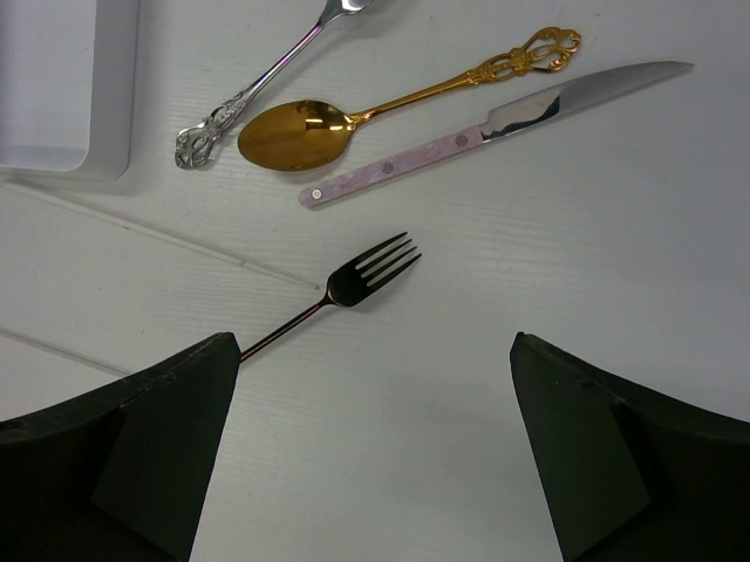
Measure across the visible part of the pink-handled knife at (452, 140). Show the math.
Physical size ≈ 22.5 cm
Edges: (299, 197), (665, 62)
Size in pixels = sqrt((665 - 299)^2 + (197 - 62)^2) = 390 px
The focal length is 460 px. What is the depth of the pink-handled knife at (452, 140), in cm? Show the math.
Depth = focal length * physical size / size in pixels = 460 * 22.5 / 390 = 26.5 cm
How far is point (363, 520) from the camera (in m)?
0.294
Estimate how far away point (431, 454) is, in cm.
28.6
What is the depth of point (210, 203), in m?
0.300
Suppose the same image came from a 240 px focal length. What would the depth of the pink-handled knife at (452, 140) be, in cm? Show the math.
Depth = focal length * physical size / size in pixels = 240 * 22.5 / 390 = 13.8 cm
